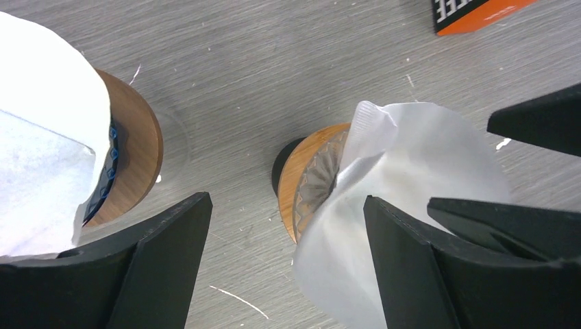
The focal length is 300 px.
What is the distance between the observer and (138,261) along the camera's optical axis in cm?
8.0

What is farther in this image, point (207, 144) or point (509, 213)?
point (207, 144)

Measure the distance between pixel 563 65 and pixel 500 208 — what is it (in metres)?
0.41

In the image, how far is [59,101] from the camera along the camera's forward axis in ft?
0.35

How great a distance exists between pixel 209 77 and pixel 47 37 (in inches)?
8.76

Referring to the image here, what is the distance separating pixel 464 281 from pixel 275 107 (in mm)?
292

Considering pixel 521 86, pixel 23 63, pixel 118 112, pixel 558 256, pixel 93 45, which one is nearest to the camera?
pixel 558 256

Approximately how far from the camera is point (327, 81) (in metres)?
0.34

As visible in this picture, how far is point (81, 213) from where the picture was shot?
0.374 feet

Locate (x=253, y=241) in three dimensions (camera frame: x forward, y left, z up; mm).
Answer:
(341, 43, -86)

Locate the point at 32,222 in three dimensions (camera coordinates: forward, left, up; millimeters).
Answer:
(106, 93, -20)

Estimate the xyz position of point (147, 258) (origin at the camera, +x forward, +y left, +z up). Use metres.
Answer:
(0.085, 0.041, -0.027)

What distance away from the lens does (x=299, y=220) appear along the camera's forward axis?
0.479ft

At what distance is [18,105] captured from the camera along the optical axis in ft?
0.34

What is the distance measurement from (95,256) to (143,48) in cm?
30.7

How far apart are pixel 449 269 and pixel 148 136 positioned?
17.5cm

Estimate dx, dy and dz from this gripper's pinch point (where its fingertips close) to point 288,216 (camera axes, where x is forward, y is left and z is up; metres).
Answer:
(0.048, -0.001, -0.015)

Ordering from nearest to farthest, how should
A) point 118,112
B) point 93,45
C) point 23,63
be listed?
point 23,63
point 118,112
point 93,45

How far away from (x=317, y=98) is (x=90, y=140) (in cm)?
26.3

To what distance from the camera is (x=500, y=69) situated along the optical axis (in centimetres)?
36.7

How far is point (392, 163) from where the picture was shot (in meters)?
0.16

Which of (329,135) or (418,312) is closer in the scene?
(418,312)

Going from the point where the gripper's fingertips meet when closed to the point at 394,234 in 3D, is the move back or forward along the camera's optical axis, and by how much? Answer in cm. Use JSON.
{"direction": "back", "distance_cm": 4.3}

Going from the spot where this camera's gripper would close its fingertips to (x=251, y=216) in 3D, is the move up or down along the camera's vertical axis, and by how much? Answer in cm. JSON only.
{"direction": "down", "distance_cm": 3.9}

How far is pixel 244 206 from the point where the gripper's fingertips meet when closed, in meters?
0.20

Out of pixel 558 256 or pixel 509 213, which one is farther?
pixel 509 213

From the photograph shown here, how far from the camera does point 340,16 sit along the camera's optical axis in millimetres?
339
